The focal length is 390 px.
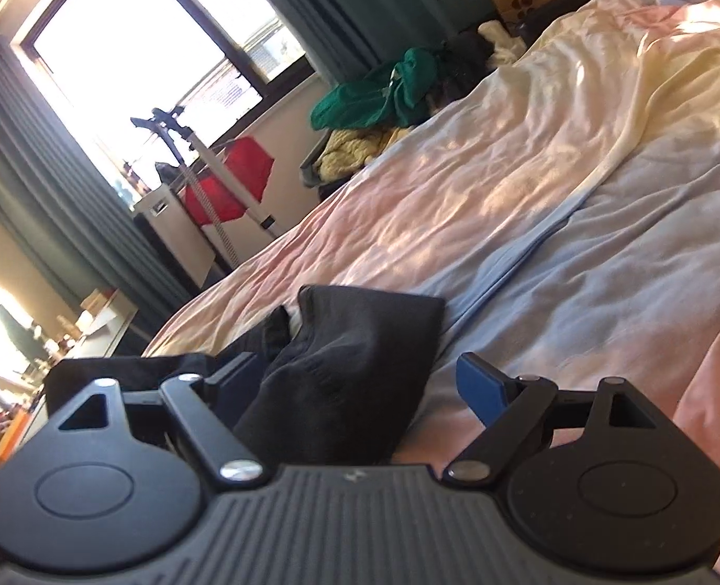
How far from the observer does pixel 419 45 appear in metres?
1.483

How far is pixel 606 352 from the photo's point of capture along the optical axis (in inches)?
7.73

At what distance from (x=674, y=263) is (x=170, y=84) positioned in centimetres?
214.2

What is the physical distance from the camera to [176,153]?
1170 mm

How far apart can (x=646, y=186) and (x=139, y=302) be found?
2.184 meters

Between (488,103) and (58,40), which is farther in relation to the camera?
(58,40)

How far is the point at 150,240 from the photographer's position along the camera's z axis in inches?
41.70

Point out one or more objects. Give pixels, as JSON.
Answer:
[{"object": "garment", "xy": [351, 377]}]

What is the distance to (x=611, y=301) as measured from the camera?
0.218m

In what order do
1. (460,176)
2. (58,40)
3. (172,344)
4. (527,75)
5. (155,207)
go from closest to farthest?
1. (460,176)
2. (527,75)
3. (172,344)
4. (155,207)
5. (58,40)

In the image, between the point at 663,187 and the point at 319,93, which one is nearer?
the point at 663,187

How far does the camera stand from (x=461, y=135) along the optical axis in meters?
0.553

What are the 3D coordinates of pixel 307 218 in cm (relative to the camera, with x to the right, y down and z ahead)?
(-9.4, -13.2, 69.1)

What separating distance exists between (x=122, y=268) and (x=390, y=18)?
182.2cm

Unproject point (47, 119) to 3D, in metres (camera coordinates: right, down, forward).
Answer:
(-1.601, -0.850, 1.359)

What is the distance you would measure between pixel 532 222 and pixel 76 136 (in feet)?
6.760

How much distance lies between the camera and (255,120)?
1.664 meters

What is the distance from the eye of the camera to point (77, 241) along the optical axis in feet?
5.541
